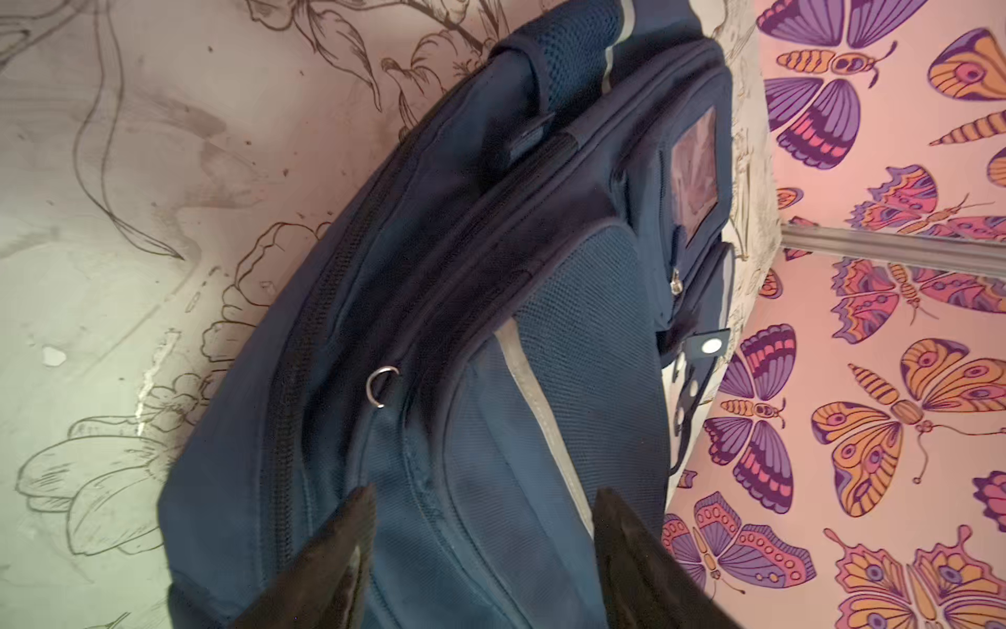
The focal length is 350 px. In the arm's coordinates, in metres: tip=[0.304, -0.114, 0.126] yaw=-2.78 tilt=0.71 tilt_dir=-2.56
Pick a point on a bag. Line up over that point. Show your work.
Bag: at (445, 370)
Where the gripper would land: (416, 444)
Error right in the image: about 0.013 m
Error up in the image: about 0.021 m
Image right, in the arm's axes = (cos(yaw), sin(yaw)) = (cos(-2.78), sin(-2.78)) = (-0.935, -0.354)
Image up, in the arm's axes = (-sin(yaw), cos(yaw)) = (0.354, -0.935)
Move = error right * image right + error up * image up = 0.013 * (-0.935, -0.354) + 0.021 * (0.354, -0.935) = (-0.005, -0.024) m
Target = tip + move = (0.304, -0.114) + (-0.005, -0.024) = (0.299, -0.138) m
Distance to move = sqrt((-0.005)^2 + (-0.024)^2) = 0.025 m
Lined up before the move (within 0.02 m)? 0.025 >= 0.02, so no
